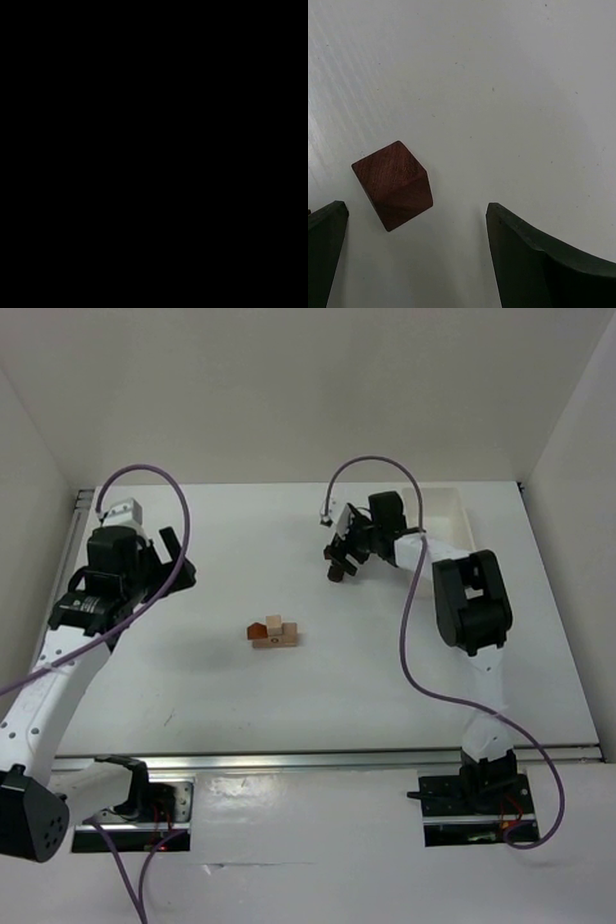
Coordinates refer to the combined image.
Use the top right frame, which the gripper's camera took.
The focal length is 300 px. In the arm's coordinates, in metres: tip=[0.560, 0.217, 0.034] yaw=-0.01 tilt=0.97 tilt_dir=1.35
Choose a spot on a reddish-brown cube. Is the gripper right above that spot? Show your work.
Reddish-brown cube: pixel (393, 184)
Going straight down, the gripper lands at: (411, 208)
Error right in the picture ≈ -0.011 m
Error up in the picture ≈ 0.012 m
Picture right, in the arm's axes = (cos(yaw), sin(yaw)) = (cos(-0.01), sin(-0.01)) = (1.000, -0.010)
Picture up, in the arm's axes = (-sin(yaw), cos(yaw)) = (0.010, 1.000)
Move = error right × picture right + error up × picture up = -0.011 × (1.000, -0.010) + 0.012 × (0.010, 1.000) = (-0.011, 0.012) m
Target = tip + move = (0.560, 0.217) + (-0.011, 0.012) = (0.549, 0.229) m
Distance to move = √((-0.011)² + 0.012²) = 0.016 m
Lined up (within 0.02 m)? 0.016 < 0.02, so yes
